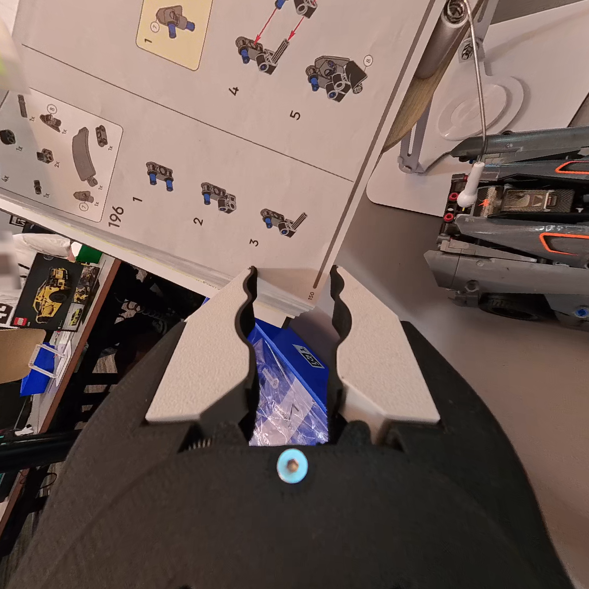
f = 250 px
depth at the open instruction booklet at (223,143) (mm): 134
depth gap the spot at pixel (560,86) vs the spot at pixel (320,134) (mm): 96
depth at the spot at pixel (21,144) (mm): 128
distance the open instruction booklet at (223,143) to the spot at pixel (349,62) (mm): 75
